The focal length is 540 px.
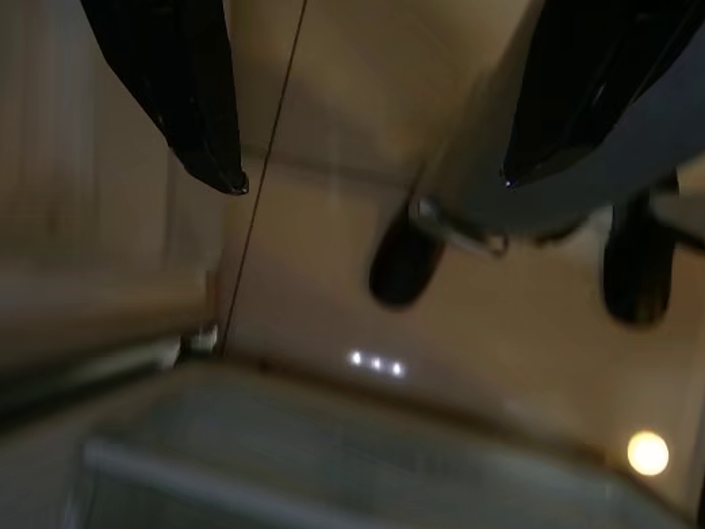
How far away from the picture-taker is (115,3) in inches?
2.53

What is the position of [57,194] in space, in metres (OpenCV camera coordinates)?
(-0.180, -0.043, 0.317)

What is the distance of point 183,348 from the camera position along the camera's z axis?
600 mm

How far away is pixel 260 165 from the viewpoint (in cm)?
64.6

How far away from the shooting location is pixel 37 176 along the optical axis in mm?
302

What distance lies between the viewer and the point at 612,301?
2.116ft

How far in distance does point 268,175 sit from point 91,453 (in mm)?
376

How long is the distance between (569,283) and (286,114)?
1.290 feet

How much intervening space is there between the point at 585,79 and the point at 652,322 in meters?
0.656

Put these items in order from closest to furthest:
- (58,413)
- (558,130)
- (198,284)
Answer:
(558,130), (58,413), (198,284)

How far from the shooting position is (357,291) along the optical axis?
0.649 meters

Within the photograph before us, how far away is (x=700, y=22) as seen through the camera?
0.230 feet

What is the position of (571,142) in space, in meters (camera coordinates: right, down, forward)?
(0.034, -0.019, 0.086)

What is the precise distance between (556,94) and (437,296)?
0.568 m

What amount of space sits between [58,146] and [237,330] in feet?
1.197

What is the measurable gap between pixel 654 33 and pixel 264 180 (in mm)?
597

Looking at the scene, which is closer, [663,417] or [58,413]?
[58,413]

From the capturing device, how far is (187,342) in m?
0.604

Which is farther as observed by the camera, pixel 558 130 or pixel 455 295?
pixel 455 295

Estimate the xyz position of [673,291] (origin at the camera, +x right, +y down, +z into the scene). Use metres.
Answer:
(0.379, 0.032, 0.650)

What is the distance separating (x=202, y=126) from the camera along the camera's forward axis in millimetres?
83

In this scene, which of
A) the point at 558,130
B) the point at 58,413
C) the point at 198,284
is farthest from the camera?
the point at 198,284
